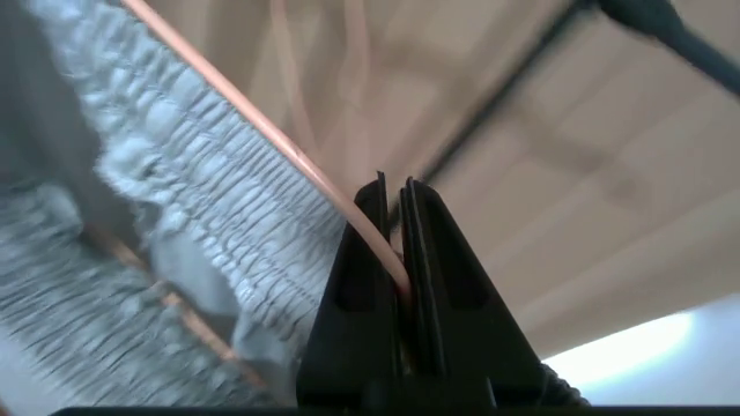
point-to-point distance pixel (x=622, y=347)–pixel (x=686, y=340) (millimetres): 120
point-to-point distance pixel (x=717, y=310)–pixel (x=698, y=145) (millimetres): 343
point-to-point distance pixel (x=535, y=126)–pixel (x=563, y=334) (millimetres): 546
